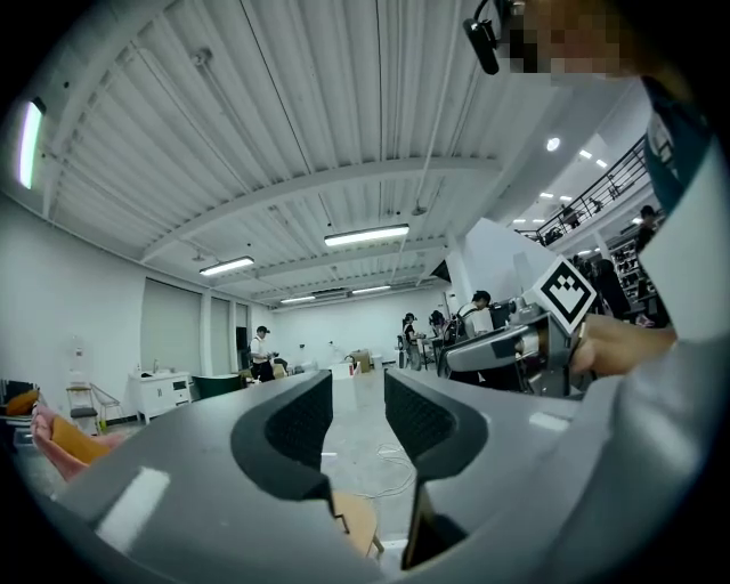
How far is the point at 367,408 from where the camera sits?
257.6 cm

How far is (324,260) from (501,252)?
412.9 cm

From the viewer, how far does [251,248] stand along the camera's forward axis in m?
2.679

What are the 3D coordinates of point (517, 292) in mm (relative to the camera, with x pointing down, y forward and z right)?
(57, 3236, 3681)

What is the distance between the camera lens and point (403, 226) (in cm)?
224.2

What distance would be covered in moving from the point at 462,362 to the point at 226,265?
3.249 metres

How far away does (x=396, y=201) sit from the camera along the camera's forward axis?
7.155ft

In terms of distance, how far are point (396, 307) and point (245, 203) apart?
4.403 metres

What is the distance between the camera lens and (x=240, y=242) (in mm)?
2438

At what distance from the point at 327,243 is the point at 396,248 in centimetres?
159.2

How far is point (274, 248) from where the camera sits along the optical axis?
112.09 inches

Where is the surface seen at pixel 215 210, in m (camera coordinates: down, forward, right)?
(-0.966, 1.599, -1.764)

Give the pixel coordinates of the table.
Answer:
[356, 524]

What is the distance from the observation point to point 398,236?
10.367 feet

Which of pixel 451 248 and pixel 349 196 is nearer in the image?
pixel 349 196

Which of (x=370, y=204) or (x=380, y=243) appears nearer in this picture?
(x=370, y=204)

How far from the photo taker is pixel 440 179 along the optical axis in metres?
1.827
